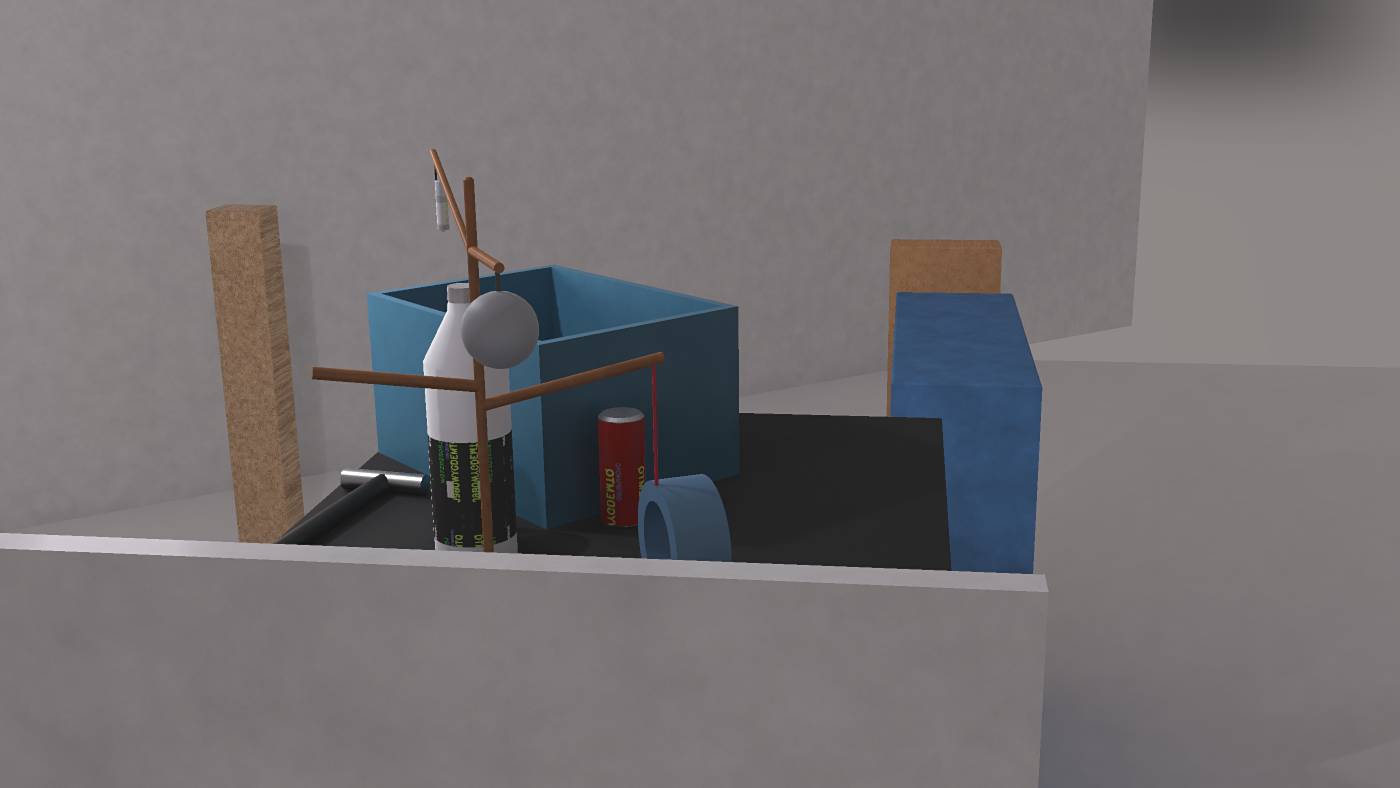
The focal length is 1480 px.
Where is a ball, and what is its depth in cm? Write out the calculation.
Pixel: (499, 329)
Endpoints: (461, 330), (538, 330)
Size in pixels = 538 - 461 = 77 px
Real size ≈ 5.5 cm
Depth = focal length × real size / size in pixels = 1480 × 5.5 / 77 = 105.7 cm
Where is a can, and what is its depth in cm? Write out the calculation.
Pixel: (621, 465)
Endpoints: (620, 407), (623, 528)
Size in pixels = √((623 - 620)² + (528 - 407)²) = 121 px
Real size ≈ 14.1 cm
Depth = focal length × real size / size in pixels = 1480 × 14.1 / 121 = 172.5 cm
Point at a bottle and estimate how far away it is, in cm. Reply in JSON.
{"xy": [462, 443], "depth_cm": 152.6}
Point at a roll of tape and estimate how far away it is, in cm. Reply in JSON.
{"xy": [684, 520], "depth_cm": 123.7}
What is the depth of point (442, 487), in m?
1.547
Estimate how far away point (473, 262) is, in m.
1.163
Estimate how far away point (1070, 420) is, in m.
5.344
